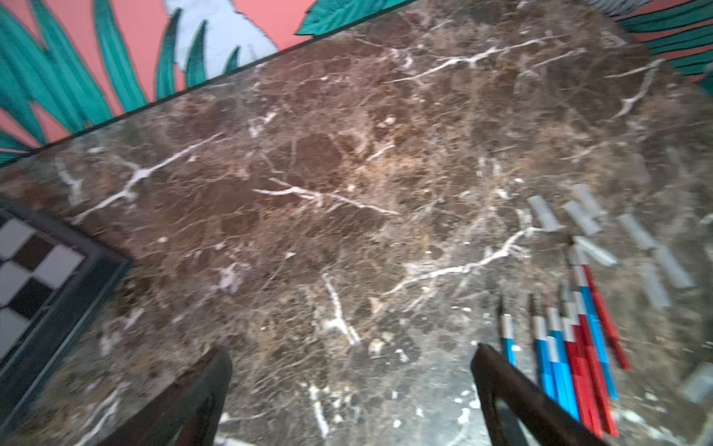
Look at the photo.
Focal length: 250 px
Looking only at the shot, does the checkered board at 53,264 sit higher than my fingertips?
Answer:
yes
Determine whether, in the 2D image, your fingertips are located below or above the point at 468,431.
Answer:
above
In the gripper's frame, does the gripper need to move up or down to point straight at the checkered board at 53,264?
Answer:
down
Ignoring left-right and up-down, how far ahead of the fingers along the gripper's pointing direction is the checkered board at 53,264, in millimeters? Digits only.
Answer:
120
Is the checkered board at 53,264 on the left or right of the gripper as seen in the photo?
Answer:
left
